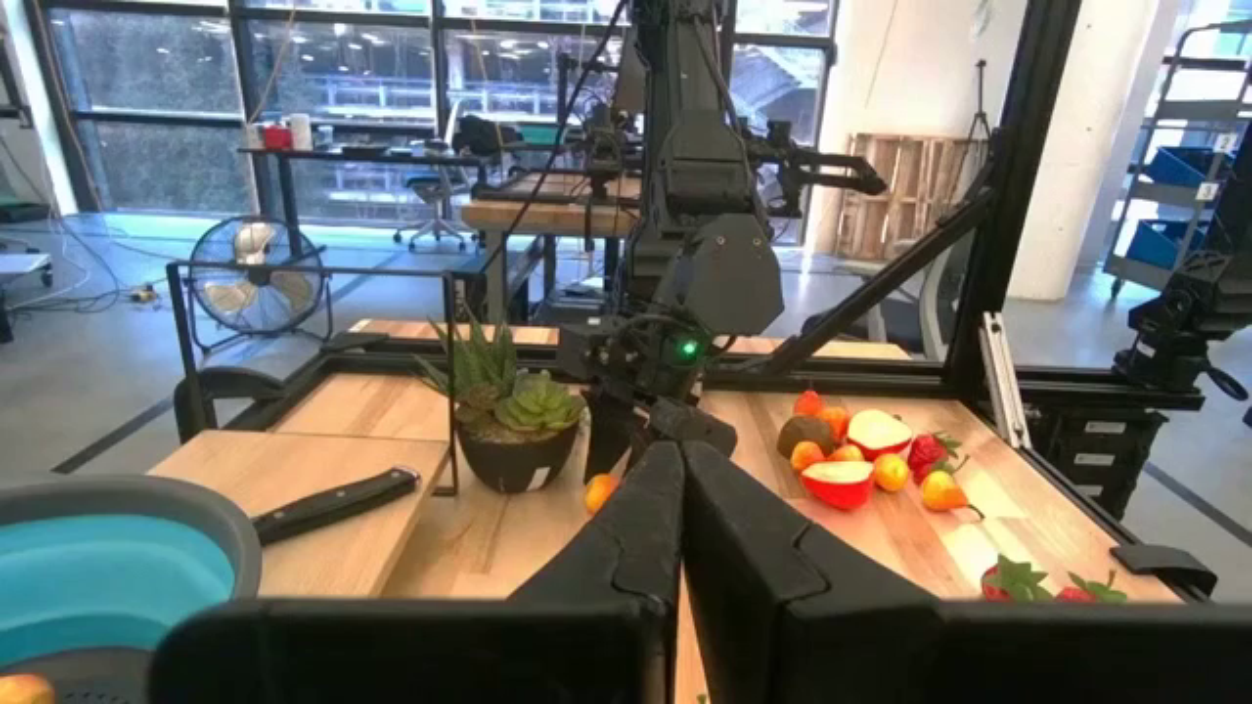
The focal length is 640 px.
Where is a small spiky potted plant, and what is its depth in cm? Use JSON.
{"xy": [519, 411], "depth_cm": 50.3}
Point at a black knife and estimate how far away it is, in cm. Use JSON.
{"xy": [358, 497], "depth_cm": 40.7}
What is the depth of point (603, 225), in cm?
184.5
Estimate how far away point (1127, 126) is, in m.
3.637
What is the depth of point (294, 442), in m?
0.482
